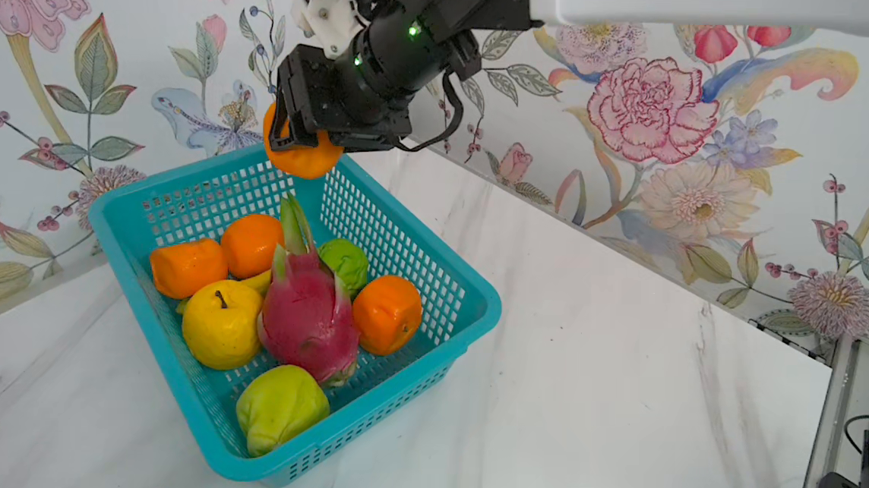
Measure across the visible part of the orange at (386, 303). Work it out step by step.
Actual size ≈ 7.0 cm
Opposite edges: (380, 277), (397, 350)
Size in pixels = √((397 − 380)² + (350 − 277)²) = 75 px
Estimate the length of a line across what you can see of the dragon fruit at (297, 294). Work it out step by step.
Actual size ≈ 7.1 cm
Opposite edges: (263, 303), (342, 283)
Size in pixels = √((342 − 263)² + (303 − 283)²) = 81 px
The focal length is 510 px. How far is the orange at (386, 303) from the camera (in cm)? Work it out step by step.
Distance = focal length × actual size ÷ size in pixels = 510 × 7.0 ÷ 75 = 47.6 cm
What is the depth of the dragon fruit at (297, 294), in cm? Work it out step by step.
Distance = focal length × actual size ÷ size in pixels = 510 × 7.1 ÷ 81 = 44.7 cm
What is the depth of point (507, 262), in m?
0.655
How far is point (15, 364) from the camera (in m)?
0.490
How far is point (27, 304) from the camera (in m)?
0.543
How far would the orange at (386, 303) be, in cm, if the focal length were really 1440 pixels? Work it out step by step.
Distance = focal length × actual size ÷ size in pixels = 1440 × 7.0 ÷ 75 = 134.4 cm
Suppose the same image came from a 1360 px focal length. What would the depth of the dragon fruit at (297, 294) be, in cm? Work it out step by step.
Distance = focal length × actual size ÷ size in pixels = 1360 × 7.1 ÷ 81 = 119.2 cm
